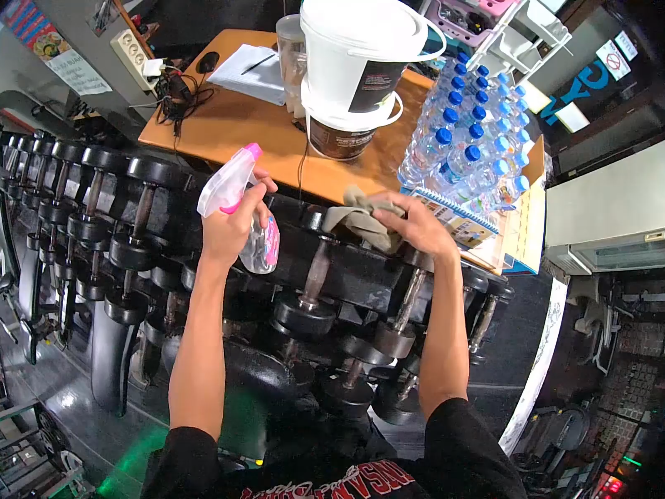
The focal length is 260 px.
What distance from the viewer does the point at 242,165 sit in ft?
0.768

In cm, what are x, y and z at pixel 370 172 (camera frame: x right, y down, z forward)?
(10.4, -20.3, 65.0)

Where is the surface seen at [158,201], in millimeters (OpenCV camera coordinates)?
(-411, -119, 498)

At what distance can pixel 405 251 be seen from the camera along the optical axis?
53.4 cm

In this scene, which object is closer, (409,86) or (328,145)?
(328,145)

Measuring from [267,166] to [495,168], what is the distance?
0.536 metres

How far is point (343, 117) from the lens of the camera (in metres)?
0.438

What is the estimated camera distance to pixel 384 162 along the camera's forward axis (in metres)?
0.643

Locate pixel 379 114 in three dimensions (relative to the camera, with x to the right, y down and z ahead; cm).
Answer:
(9.5, -26.1, 44.3)

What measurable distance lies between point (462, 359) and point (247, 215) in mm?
355

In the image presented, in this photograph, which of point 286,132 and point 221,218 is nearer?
point 221,218

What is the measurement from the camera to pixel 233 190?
243mm

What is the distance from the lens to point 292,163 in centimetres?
61.7

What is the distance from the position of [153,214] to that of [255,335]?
51.7 centimetres

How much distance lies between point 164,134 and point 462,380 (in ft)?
3.025

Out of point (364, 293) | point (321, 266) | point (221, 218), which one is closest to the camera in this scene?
point (221, 218)

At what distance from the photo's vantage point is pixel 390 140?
2.162 feet

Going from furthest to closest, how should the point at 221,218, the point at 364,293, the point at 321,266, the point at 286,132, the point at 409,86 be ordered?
the point at 409,86 > the point at 286,132 > the point at 364,293 > the point at 321,266 > the point at 221,218

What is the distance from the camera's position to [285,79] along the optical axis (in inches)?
19.50

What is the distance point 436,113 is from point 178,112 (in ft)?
2.345

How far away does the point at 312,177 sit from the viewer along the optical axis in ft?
1.998

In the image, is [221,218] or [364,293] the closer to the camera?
[221,218]

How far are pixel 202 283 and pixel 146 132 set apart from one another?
672 mm
